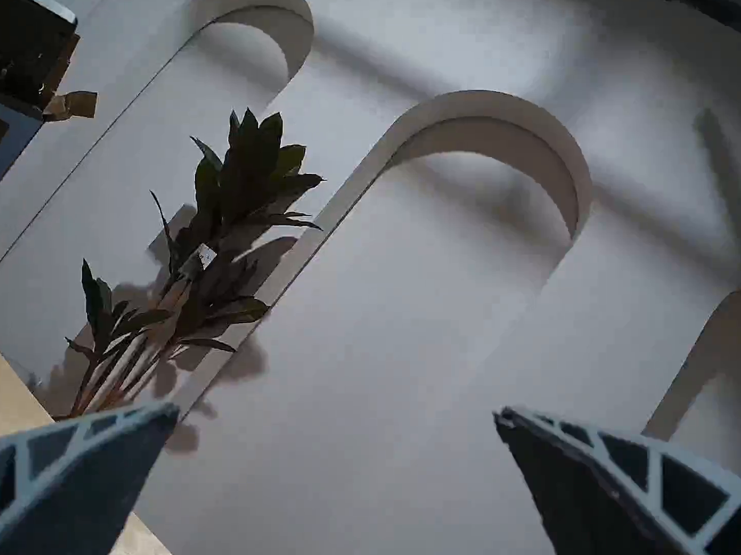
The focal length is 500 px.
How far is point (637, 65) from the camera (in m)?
1.784
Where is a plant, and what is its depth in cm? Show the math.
Position in the image: (246, 188)
Endpoints: (72, 402), (301, 145)
Size in pixels = √((301 − 72)² + (402 − 145)²) = 344 px
Real size ≈ 119.0 cm
Depth = focal length × real size ÷ size in pixels = 500 × 119.0 ÷ 344 = 173.0 cm
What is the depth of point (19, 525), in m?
0.066
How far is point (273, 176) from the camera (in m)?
1.641
